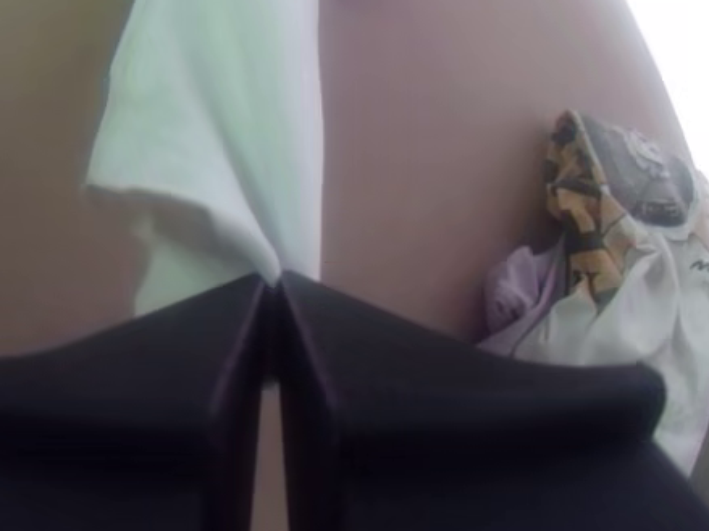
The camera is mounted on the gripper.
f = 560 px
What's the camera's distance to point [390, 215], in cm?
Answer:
35.7 cm
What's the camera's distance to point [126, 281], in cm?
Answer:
28.0 cm
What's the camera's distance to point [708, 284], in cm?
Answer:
39.5 cm
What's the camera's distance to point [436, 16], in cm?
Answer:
37.9 cm
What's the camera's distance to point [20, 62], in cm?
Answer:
24.7 cm
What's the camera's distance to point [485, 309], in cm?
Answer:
38.7 cm
